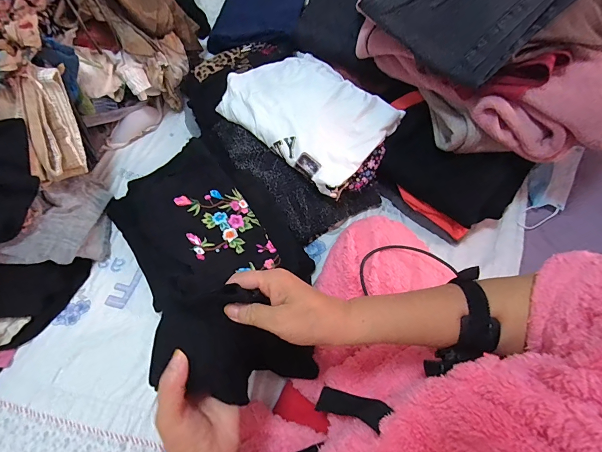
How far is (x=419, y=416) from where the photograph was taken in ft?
0.858

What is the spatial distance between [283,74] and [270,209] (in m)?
0.279

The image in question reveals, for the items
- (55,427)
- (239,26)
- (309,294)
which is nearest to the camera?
(309,294)

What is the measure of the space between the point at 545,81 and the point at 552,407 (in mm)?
510

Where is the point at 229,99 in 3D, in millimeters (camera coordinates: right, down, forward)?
(-146, -256, 677)

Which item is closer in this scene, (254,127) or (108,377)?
(108,377)

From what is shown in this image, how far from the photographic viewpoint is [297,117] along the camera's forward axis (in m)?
0.617

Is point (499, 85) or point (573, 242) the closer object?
point (499, 85)

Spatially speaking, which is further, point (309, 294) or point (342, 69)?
point (342, 69)

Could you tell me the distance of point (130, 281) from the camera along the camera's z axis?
0.623 metres

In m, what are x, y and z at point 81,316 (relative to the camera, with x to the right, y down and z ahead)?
(-0.389, 0.161, 0.592)

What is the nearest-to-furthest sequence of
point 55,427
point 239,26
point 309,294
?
point 309,294 → point 55,427 → point 239,26

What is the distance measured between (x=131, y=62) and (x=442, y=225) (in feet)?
2.274

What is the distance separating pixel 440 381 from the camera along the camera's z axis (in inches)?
10.77

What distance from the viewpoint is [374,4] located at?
55.9 cm

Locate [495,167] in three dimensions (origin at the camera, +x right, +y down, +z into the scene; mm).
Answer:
(368, -111, 634)

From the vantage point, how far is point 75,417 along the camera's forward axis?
20.30 inches

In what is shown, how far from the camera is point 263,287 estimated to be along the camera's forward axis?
1.074 feet

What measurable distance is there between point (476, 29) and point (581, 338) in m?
0.475

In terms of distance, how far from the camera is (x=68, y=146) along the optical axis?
1.936 ft

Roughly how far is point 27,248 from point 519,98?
33.00 inches

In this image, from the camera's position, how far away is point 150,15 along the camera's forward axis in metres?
0.655

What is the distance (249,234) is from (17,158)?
0.387 m
